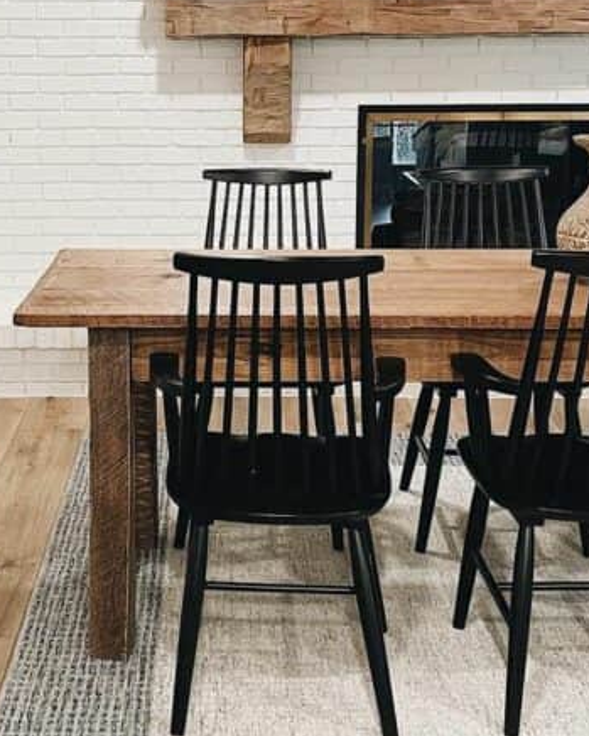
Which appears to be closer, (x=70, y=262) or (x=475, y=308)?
(x=475, y=308)

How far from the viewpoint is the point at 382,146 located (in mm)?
4730

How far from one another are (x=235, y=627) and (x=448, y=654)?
0.47 metres

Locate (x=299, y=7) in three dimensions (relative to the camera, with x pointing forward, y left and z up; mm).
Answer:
(4400, -20, 1274)

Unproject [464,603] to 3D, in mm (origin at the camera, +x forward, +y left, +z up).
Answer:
(2914, -374, -518)

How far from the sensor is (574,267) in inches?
88.7

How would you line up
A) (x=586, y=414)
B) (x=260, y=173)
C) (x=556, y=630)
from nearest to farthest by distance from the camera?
1. (x=556, y=630)
2. (x=260, y=173)
3. (x=586, y=414)

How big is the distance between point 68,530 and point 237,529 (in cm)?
46

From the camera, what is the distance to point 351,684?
2.69m

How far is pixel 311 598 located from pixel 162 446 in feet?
3.77

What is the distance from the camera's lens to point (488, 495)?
102 inches

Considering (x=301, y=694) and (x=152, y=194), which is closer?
(x=301, y=694)

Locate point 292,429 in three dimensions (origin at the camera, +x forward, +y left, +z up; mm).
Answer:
(3978, 8, -188)

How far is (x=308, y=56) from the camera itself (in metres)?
4.63

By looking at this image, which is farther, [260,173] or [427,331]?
[260,173]

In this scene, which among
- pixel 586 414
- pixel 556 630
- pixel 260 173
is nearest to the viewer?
pixel 556 630

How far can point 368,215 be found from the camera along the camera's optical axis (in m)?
4.79

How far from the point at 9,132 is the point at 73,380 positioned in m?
0.97

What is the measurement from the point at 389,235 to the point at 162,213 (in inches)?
34.0

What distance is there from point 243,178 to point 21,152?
142 centimetres

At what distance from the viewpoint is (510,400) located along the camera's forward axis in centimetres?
487

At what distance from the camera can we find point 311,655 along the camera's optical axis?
2.80 meters

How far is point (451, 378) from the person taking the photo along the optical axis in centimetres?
268
